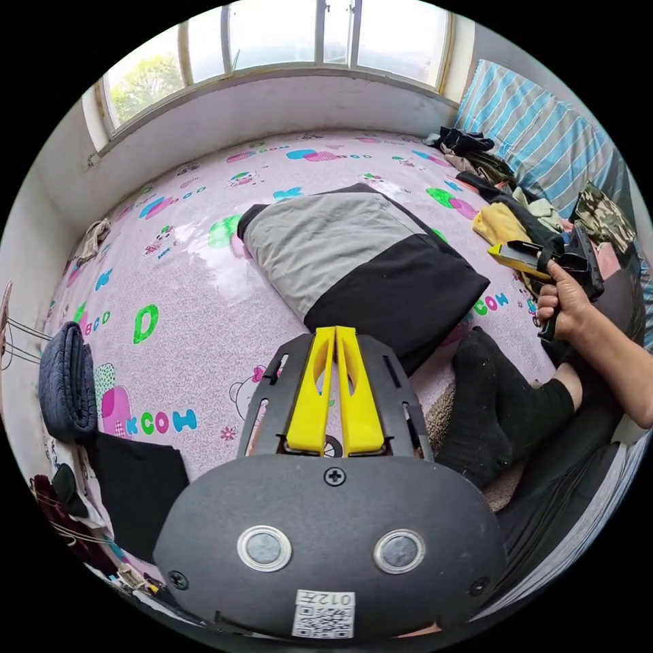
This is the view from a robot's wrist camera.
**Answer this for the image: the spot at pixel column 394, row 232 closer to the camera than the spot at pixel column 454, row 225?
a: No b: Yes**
b

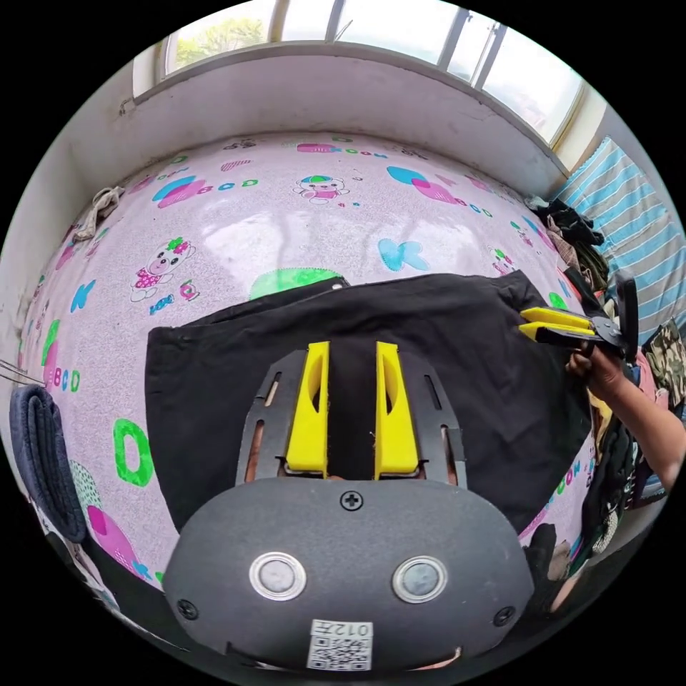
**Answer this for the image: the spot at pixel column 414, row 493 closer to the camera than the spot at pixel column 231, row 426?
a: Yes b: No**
a

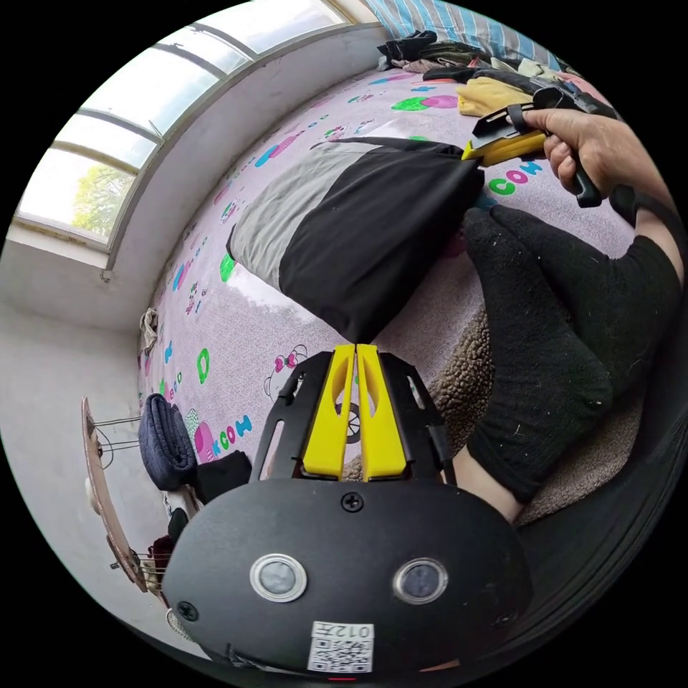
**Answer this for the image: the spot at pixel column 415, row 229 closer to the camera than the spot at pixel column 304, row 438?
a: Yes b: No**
b

